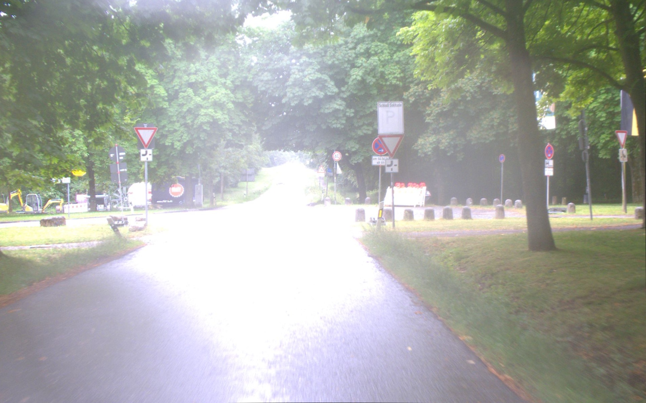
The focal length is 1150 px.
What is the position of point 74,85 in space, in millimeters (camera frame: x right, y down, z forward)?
(-6368, -2884, 29786)

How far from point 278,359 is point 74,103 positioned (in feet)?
63.5

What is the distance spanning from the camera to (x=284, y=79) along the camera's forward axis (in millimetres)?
74299

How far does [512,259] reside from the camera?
2566 centimetres

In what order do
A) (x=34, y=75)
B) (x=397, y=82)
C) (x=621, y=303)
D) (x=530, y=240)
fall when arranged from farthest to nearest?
(x=397, y=82)
(x=530, y=240)
(x=34, y=75)
(x=621, y=303)

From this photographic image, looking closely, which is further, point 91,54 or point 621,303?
point 91,54

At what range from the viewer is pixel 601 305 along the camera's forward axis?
16893 mm

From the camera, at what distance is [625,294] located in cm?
1721

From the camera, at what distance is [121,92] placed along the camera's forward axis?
28.0 metres

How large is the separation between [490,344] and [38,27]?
15899 mm

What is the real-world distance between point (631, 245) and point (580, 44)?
9.33 meters

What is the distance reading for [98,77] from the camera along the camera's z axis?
93.7ft

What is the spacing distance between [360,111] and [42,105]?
47.4 meters

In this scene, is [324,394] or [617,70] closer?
[324,394]

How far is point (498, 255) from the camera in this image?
27.0 metres

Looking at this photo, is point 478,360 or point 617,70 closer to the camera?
point 478,360

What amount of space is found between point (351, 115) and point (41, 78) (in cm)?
4706

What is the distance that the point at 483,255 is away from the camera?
2765cm

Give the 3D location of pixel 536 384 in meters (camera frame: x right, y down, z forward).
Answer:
(1.73, 1.49, 9.23)

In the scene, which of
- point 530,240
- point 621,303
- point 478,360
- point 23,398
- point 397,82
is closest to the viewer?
point 23,398

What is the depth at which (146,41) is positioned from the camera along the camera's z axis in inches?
1134

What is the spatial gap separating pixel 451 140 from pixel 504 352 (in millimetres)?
59756

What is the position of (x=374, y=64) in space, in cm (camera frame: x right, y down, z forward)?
(337, -826, 7188)
